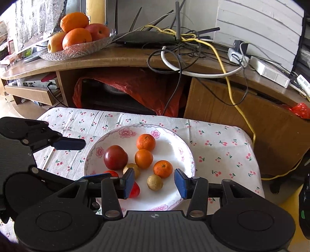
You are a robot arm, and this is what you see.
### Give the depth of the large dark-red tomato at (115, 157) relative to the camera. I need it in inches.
8.6 in.

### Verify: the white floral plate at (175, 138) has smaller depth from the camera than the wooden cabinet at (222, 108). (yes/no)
Yes.

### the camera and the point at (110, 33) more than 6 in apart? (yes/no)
Yes.

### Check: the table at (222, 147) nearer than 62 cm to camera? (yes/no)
Yes.

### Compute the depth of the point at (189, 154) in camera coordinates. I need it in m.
0.229 m.

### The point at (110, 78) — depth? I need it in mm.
383 mm.

